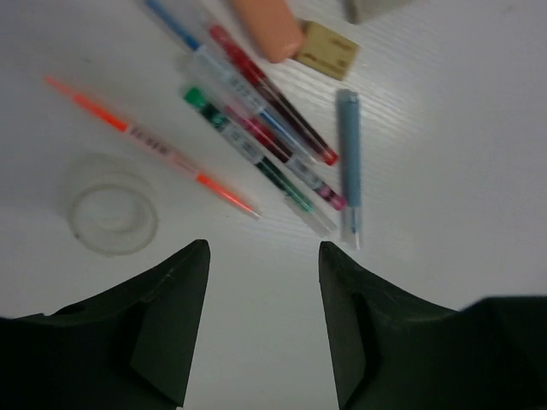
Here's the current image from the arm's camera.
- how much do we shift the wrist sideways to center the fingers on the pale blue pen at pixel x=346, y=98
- 5.0 centimeters right
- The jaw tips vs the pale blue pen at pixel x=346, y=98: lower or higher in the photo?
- Lower
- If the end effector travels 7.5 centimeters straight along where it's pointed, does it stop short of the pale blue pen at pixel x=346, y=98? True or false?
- True
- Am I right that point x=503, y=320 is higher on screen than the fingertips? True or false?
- False
